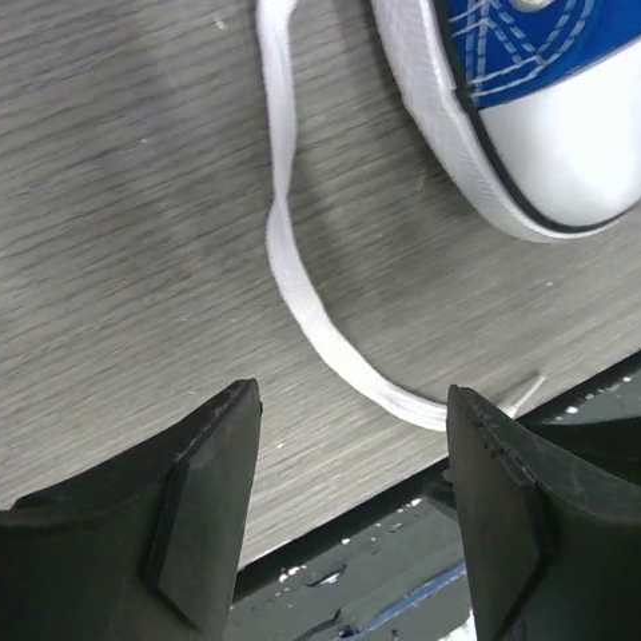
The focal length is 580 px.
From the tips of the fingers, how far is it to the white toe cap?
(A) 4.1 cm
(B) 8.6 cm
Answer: B
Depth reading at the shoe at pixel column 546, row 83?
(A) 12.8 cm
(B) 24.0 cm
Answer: A
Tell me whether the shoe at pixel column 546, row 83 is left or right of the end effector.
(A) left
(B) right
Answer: B
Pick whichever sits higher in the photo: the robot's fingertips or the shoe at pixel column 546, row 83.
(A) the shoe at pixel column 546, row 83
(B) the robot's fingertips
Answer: A
